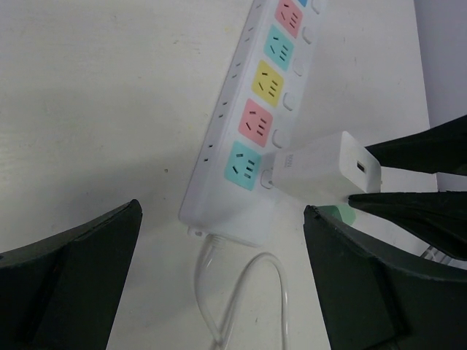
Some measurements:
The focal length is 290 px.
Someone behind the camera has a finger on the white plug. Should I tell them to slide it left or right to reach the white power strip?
left
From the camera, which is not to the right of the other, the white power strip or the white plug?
the white power strip
